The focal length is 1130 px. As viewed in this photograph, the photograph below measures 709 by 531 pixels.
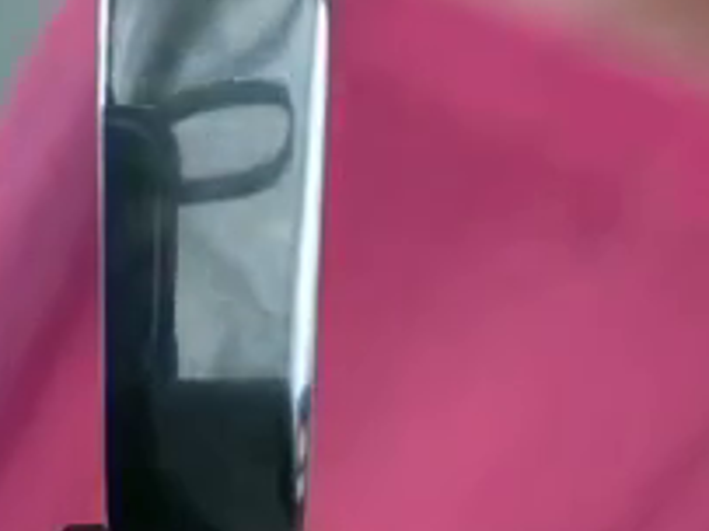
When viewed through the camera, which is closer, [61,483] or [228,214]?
[228,214]

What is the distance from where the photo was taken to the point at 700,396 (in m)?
0.245

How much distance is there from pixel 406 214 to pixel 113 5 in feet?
0.556

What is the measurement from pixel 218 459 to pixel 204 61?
0.034 m

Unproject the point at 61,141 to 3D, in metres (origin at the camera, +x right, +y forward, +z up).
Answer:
(-0.058, 0.222, 0.025)

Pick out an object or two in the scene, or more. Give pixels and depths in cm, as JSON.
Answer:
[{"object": "knife", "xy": [211, 158], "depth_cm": 9.8}, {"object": "pink bin", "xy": [626, 441], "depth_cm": 24.7}]

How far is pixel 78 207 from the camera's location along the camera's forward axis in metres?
0.241

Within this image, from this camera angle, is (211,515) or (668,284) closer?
(211,515)

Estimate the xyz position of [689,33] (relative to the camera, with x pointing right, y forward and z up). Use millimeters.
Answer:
(65, 256, 46)

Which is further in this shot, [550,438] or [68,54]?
[550,438]

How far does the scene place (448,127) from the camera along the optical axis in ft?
0.873

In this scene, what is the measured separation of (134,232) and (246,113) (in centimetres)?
1.4

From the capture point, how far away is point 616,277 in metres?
0.253

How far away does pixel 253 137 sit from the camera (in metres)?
0.099

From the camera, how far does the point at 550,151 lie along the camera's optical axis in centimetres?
26.0

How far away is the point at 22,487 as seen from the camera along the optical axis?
277 mm

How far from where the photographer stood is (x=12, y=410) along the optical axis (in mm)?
269

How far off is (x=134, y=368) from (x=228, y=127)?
0.022 metres
